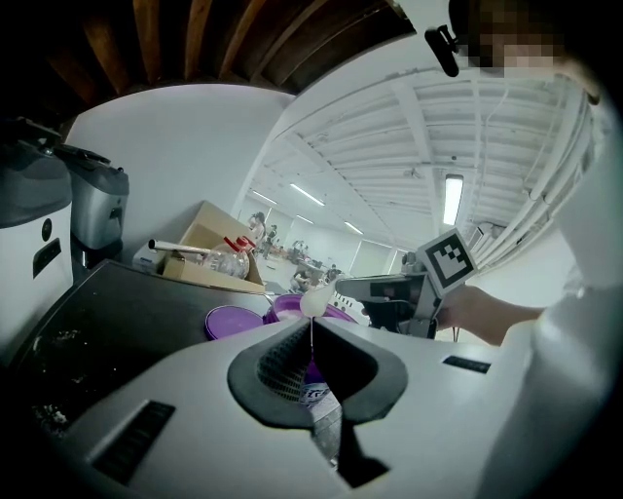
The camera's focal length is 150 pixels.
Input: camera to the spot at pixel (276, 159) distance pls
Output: 2.95 m
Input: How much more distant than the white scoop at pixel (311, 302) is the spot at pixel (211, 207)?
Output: 0.83 m
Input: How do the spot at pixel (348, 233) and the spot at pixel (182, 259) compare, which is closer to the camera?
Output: the spot at pixel (182, 259)
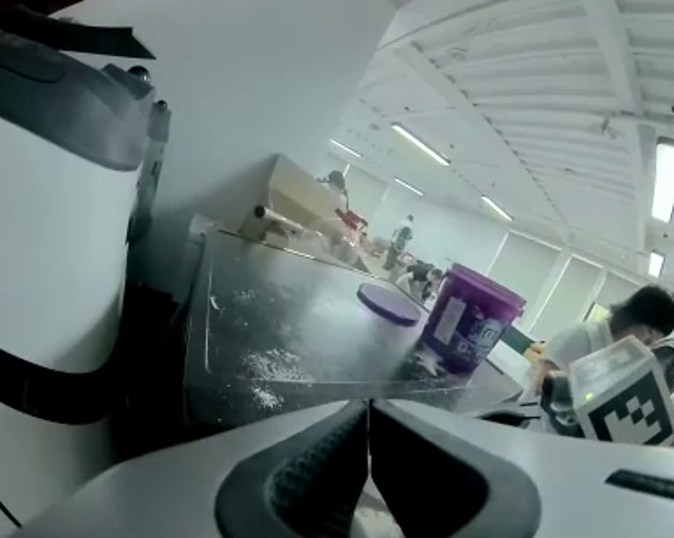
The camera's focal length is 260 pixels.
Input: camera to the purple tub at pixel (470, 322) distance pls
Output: 0.41 m
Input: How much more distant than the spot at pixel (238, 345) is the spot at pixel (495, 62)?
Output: 1.36 m
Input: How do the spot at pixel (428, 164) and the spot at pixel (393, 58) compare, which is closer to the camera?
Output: the spot at pixel (393, 58)
